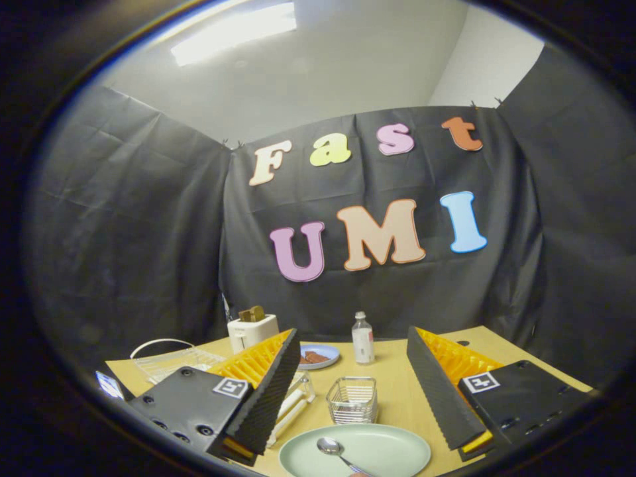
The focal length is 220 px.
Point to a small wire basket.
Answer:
(352, 400)

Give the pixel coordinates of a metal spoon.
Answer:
(332, 448)

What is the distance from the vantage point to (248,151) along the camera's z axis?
54.21 inches

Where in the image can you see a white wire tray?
(173, 361)

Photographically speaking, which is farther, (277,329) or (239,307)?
(239,307)

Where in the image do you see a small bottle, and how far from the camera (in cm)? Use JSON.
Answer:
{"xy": [362, 338], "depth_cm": 54.6}

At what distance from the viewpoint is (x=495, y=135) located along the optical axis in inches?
29.03

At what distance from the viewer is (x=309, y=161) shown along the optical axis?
3.971 feet

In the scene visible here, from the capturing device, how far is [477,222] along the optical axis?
0.751 meters

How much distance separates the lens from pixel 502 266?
644mm

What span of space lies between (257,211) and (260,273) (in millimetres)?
411

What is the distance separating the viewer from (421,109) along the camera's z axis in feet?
3.309

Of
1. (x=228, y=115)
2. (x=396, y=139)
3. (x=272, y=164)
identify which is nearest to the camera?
(x=396, y=139)

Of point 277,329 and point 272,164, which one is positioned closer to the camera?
point 277,329

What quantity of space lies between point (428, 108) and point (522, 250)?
109.8 cm

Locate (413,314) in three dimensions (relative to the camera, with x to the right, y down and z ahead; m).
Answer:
(0.404, 0.379, 0.817)

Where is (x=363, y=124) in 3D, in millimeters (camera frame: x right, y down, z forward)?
(246, -822, 1155)

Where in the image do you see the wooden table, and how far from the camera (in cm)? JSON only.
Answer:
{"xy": [391, 378], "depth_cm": 41.2}

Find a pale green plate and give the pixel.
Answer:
(383, 450)

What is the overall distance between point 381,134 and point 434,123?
0.327 m

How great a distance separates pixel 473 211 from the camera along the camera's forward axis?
771mm

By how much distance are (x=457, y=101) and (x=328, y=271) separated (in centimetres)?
172.7

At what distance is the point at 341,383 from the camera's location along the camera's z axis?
42.6 centimetres
